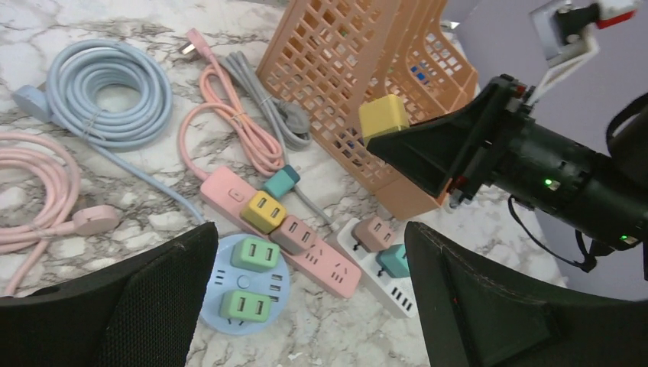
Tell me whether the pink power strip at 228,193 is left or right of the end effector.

I'd say left.

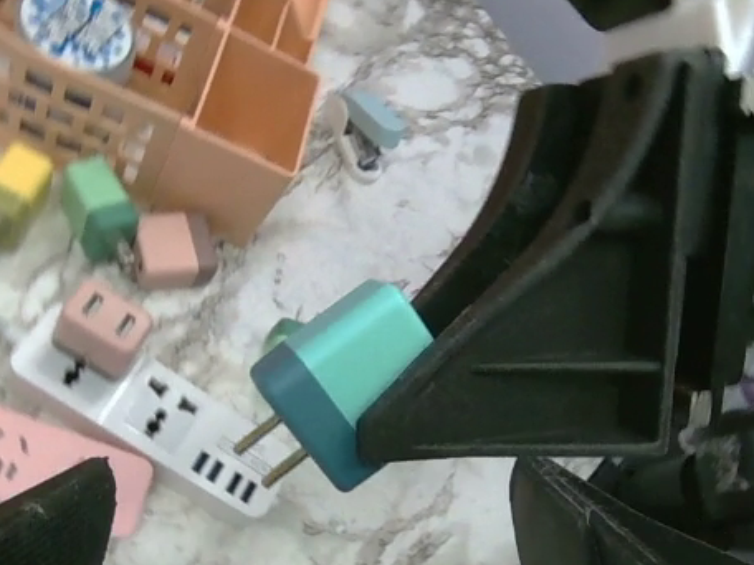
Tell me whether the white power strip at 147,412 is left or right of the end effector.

I'd say left.

